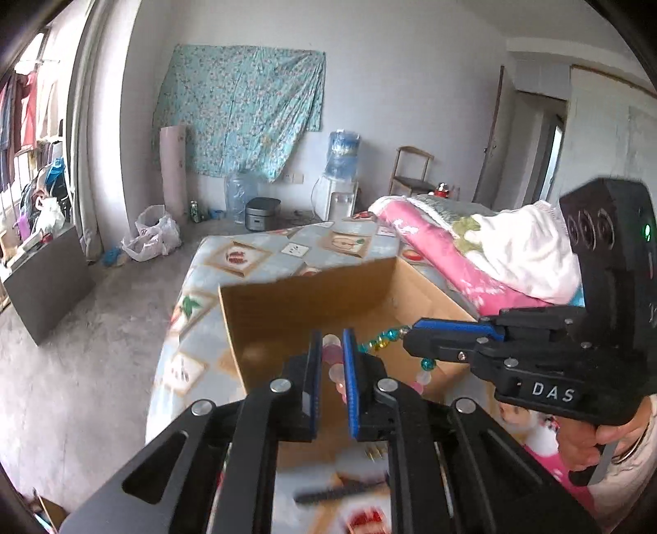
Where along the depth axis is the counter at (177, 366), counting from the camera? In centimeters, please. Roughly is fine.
It's about 31 centimeters away.
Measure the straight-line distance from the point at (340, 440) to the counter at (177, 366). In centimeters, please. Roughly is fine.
Approximately 25 centimeters.
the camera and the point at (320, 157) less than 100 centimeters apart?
No.
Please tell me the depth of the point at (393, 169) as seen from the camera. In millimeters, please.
Its depth is about 2123 millimeters.
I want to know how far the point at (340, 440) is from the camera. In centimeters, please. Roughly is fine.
It's 26 centimeters away.
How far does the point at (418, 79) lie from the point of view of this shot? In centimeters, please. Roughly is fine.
Maybe 164 centimeters.
